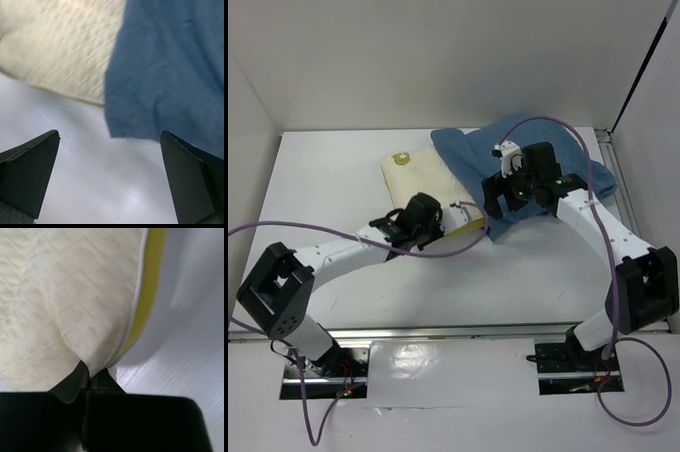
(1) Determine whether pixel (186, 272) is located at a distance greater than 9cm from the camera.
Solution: yes
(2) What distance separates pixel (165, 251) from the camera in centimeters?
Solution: 19.2cm
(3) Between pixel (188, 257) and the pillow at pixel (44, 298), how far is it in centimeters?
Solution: 14.4cm
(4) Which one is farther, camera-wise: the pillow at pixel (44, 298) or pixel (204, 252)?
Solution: pixel (204, 252)
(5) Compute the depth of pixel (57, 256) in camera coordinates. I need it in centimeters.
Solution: 12.7cm
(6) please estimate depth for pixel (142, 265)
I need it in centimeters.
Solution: 10.7cm
